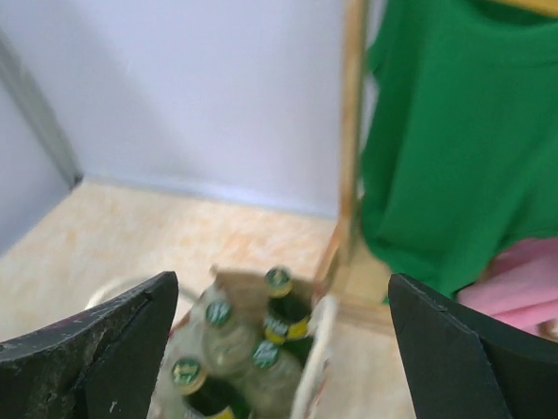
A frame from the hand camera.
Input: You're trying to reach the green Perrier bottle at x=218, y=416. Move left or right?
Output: left
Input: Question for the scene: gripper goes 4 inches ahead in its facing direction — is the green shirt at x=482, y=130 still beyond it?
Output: yes
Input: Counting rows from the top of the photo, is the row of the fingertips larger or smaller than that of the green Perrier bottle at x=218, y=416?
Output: smaller
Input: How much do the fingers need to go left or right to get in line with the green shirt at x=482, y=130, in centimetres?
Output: 17.3 centimetres to the right
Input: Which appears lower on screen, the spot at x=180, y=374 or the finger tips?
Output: the spot at x=180, y=374
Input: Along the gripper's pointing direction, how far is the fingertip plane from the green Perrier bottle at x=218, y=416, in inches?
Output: 0.3 inches
